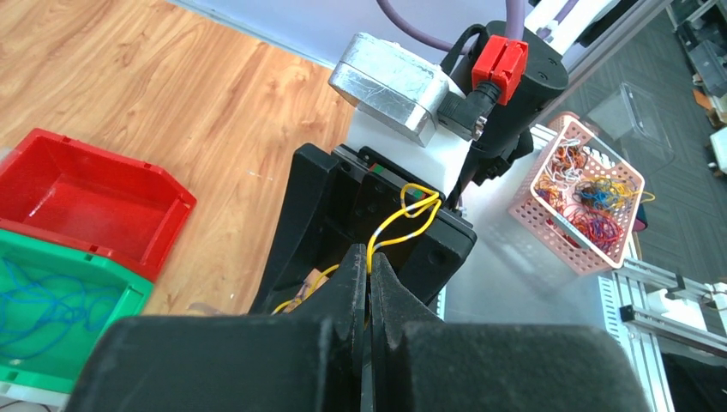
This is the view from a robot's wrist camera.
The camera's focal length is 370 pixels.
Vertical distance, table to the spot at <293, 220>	33.1 cm.
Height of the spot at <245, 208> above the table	0.0 cm.
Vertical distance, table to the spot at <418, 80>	41.6 cm.
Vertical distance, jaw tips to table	37.3 cm.
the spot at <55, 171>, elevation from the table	1.8 cm.
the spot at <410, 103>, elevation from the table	41.1 cm.
